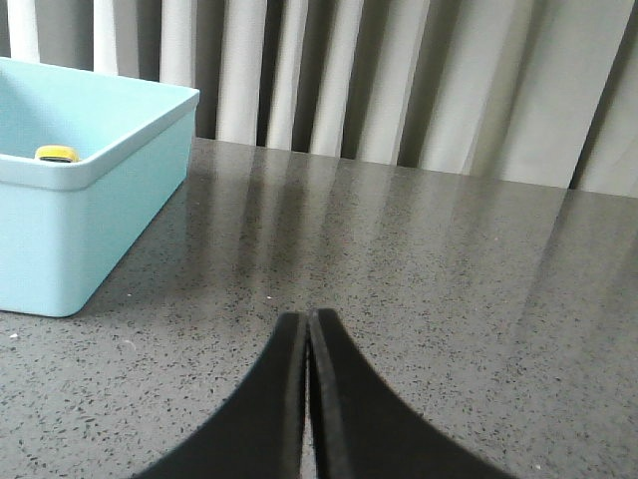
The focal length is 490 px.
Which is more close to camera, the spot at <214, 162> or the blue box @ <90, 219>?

blue box @ <90, 219>

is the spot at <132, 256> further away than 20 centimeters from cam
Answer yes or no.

Yes.

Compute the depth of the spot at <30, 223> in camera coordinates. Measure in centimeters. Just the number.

27.2

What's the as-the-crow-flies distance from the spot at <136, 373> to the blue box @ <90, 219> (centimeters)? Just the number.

9.4

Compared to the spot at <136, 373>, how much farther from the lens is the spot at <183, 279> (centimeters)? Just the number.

9.8

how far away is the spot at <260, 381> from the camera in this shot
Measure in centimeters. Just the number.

8.1

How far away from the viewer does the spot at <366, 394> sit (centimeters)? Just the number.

7.7

